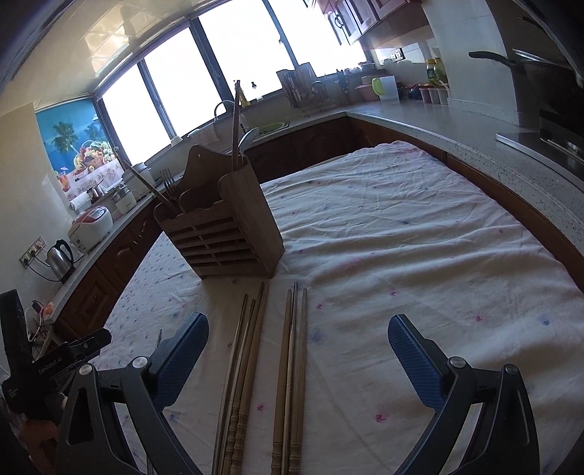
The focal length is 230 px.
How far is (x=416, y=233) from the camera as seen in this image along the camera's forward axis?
24.7cm

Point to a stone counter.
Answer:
[475,132]

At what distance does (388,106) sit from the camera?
828 mm

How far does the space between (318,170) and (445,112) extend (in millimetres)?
528

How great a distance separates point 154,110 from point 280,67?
1.27m

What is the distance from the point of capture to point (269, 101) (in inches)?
58.00

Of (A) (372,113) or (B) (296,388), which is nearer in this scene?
(B) (296,388)

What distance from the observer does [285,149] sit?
1227 mm

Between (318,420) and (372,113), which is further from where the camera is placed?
(372,113)

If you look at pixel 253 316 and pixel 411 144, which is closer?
pixel 253 316

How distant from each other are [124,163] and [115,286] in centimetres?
165.0

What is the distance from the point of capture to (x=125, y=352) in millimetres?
258

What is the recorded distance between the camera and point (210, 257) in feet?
0.97

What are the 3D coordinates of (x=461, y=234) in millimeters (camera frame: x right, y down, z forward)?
(198, -20, 217)

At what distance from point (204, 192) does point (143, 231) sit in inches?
51.30

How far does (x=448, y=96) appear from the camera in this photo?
0.57 m

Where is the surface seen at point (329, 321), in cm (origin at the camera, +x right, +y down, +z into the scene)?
(3.1, 6.7, 20.6)

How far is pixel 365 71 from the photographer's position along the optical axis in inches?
51.57
